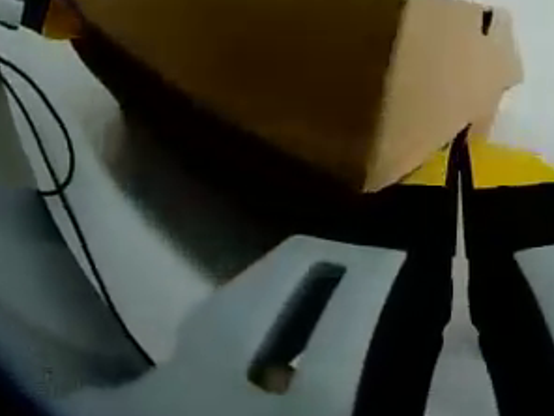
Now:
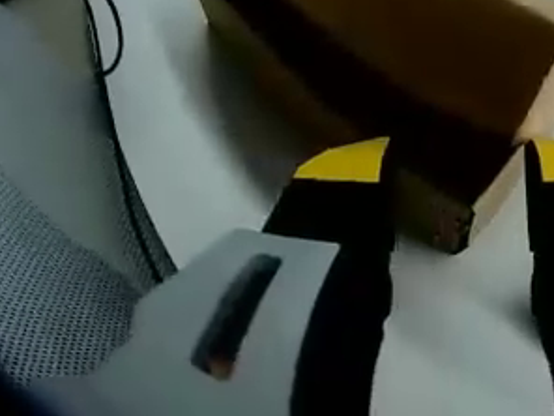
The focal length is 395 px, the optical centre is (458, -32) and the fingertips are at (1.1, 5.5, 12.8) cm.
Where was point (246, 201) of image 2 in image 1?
[197, 280]
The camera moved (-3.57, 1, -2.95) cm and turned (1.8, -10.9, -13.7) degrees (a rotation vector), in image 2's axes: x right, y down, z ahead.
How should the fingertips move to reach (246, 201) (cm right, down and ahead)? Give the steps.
Same point in image 1: (197, 280)
Lens distortion: too large to triangulate
Depth ≈ 19.2 cm
Right of the camera ≈ -13.5 cm
Down from the camera ≈ 14.8 cm
From the fingertips = (right, down, depth) − fingertips = (-13.5, 14.8, 19.2) − (1.1, 5.5, 12.8) = (-14.6, 9.3, 6.4) cm
Is that point where the fingertips would close? no
